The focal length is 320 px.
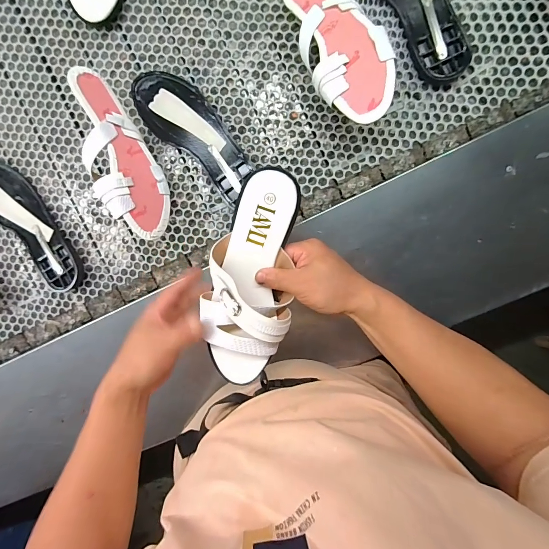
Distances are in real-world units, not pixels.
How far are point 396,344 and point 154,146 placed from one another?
0.436 m

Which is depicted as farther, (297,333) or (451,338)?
(297,333)

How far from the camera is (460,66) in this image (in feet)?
1.406

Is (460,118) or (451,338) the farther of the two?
(460,118)

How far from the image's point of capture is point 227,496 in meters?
0.268

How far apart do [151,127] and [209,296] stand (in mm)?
295

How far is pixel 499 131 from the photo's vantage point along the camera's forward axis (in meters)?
0.441

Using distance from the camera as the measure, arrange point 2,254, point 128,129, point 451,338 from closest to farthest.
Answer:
point 451,338 < point 128,129 < point 2,254

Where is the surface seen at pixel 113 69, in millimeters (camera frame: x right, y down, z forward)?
(-244, -310, 457)

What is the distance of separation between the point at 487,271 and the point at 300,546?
431 mm

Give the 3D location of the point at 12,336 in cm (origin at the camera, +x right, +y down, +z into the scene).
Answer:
(-45.7, 10.7, 54.2)

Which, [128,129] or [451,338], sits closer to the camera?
[451,338]

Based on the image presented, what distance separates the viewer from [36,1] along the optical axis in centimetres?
44.1

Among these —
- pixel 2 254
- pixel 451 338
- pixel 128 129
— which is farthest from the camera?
pixel 2 254

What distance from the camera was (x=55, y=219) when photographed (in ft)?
1.646

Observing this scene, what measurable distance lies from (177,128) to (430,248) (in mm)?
417

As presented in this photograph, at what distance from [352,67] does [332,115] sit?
0.081 meters

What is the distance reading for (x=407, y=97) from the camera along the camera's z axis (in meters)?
0.453

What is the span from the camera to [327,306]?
34.2cm

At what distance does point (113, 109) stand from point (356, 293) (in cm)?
40.7

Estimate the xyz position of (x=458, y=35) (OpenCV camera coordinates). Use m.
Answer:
(0.247, -0.323, 0.423)

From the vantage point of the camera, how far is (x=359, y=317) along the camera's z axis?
355mm

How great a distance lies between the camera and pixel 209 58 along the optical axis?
452mm
